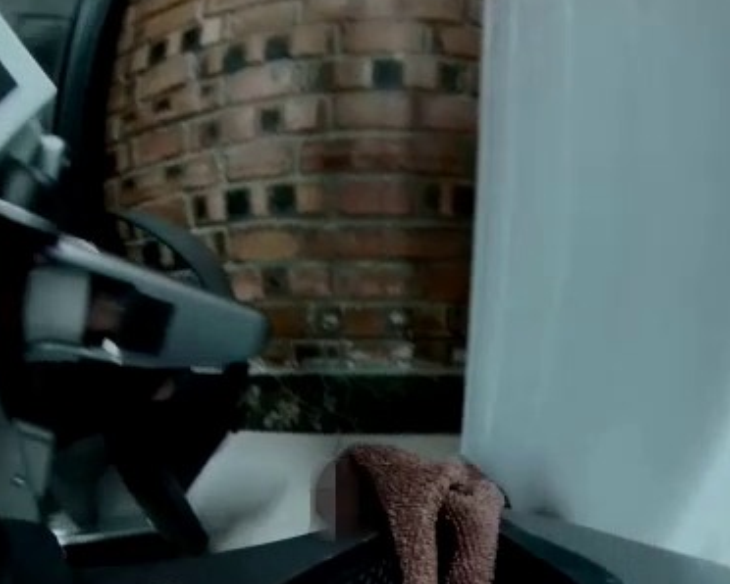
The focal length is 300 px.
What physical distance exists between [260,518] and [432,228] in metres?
0.464

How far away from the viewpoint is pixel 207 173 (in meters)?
0.479

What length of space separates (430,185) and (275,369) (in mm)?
379

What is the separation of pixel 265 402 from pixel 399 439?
9.59 inches

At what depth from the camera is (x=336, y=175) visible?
17.54 inches

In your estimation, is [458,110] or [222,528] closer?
[222,528]

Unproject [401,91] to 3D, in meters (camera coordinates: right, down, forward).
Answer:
(0.037, -0.292, 0.410)

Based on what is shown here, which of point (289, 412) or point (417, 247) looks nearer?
point (417, 247)

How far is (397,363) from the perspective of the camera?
1.546 ft

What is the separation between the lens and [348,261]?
462mm

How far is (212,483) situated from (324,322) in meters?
0.305

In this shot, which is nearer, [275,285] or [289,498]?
[289,498]

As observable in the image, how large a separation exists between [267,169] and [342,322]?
25.9cm

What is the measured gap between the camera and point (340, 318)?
1.568 feet

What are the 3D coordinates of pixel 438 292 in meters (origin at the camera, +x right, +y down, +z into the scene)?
(0.110, -0.001, 0.446)

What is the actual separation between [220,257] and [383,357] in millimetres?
311

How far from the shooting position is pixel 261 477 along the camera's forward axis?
0.402 m

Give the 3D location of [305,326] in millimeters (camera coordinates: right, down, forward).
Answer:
(-97, 53, 490)

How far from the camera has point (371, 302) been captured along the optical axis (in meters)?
0.466

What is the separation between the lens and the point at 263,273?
0.488 meters

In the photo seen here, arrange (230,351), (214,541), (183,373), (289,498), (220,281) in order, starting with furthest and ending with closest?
1. (183,373)
2. (220,281)
3. (289,498)
4. (214,541)
5. (230,351)

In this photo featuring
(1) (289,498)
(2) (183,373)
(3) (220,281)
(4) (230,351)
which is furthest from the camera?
(2) (183,373)

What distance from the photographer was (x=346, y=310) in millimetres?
475
